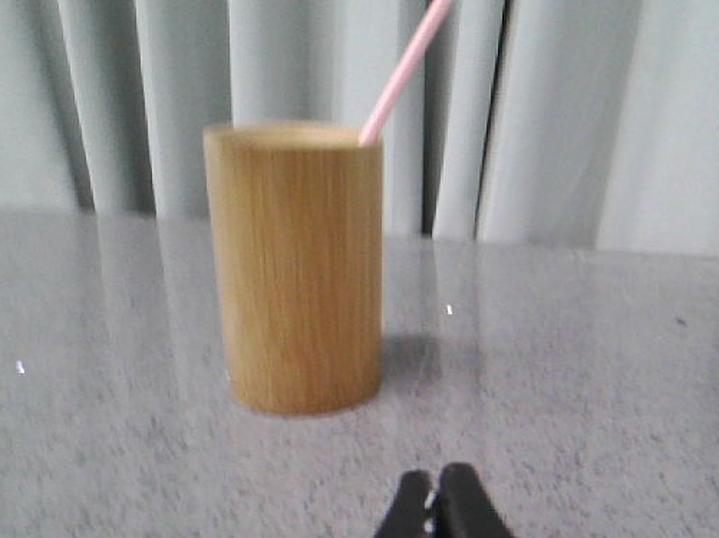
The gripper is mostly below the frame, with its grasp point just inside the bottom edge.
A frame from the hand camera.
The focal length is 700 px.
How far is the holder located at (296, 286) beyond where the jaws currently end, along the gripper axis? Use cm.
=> Around 20.8 cm to go.
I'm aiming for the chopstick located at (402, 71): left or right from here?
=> My answer: left.
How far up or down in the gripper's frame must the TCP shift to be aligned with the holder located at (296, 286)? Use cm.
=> It's 2.4 cm down in the gripper's frame.
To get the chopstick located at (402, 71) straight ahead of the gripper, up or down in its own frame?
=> It's up.
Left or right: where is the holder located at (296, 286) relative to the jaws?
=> Left, judging by the image.
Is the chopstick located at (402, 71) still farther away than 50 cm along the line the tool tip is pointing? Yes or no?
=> no
